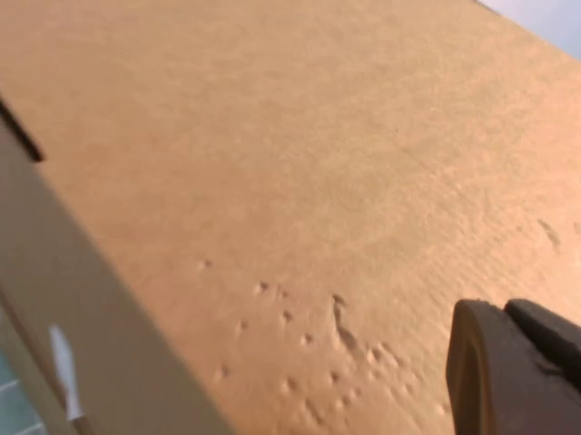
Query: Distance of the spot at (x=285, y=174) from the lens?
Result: 20.1cm
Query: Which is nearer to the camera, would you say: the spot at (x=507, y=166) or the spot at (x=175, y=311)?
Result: the spot at (x=175, y=311)
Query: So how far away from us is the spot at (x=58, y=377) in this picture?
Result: 28.3cm
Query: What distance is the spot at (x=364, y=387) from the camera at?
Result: 14.7cm
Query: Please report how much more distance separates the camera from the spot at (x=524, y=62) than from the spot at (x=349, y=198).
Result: 10.1cm
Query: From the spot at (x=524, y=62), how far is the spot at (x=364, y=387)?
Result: 22.7cm
